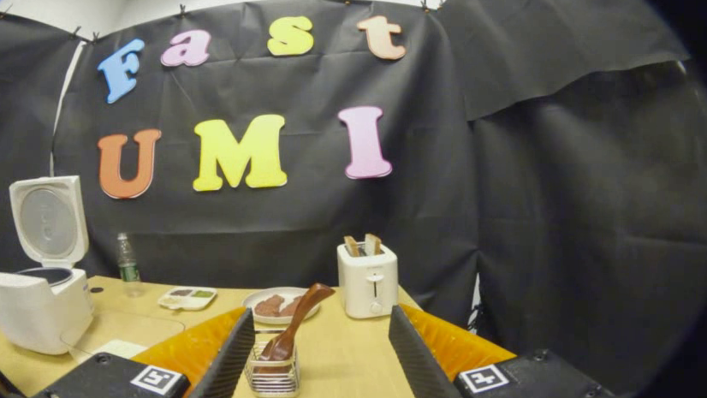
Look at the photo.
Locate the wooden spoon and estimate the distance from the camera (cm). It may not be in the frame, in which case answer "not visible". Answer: (299, 317), 37.5 cm
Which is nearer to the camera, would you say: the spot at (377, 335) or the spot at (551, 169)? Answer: the spot at (377, 335)
